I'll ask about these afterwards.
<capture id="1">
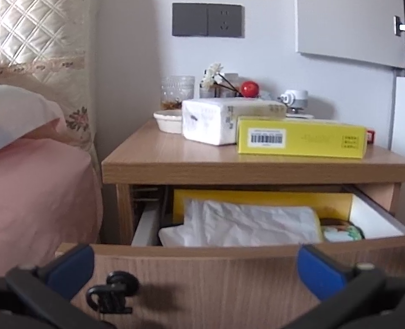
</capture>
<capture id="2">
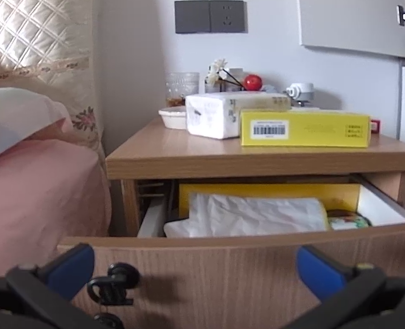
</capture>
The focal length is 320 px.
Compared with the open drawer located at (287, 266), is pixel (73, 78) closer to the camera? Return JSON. {"value": false}
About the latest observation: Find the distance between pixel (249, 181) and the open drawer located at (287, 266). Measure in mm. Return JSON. {"value_mm": 226}
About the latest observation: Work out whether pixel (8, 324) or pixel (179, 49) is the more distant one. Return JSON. {"value": "pixel (179, 49)"}
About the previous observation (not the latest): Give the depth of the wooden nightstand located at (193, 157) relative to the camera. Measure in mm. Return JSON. {"value_mm": 357}
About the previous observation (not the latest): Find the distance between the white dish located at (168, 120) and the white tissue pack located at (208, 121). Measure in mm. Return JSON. {"value_mm": 106}
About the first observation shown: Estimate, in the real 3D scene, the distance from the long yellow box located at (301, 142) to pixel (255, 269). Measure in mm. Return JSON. {"value_mm": 207}
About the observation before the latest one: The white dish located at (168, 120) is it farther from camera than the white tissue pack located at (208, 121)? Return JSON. {"value": true}
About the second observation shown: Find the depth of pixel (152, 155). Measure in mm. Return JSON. {"value_mm": 347}
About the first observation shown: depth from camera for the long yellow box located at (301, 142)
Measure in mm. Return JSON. {"value_mm": 366}
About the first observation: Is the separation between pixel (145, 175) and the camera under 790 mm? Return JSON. {"value": true}
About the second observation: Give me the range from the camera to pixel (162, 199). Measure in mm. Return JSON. {"value_mm": 412}
